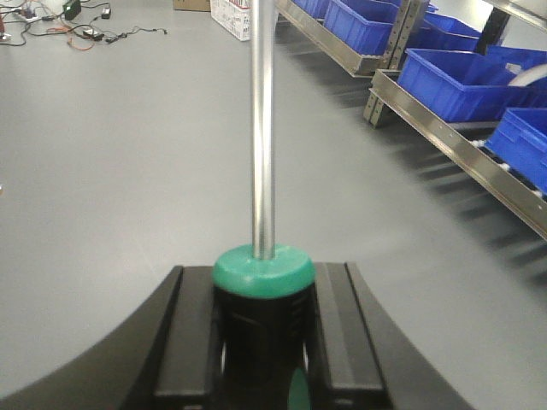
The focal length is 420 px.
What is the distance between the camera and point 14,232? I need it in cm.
143.5 cm
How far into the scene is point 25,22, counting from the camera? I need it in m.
2.596 m
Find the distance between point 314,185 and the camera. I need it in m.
1.810 m
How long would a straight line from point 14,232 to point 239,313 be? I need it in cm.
158.4 cm
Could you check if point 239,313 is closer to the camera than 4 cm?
no
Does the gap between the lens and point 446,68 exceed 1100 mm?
yes
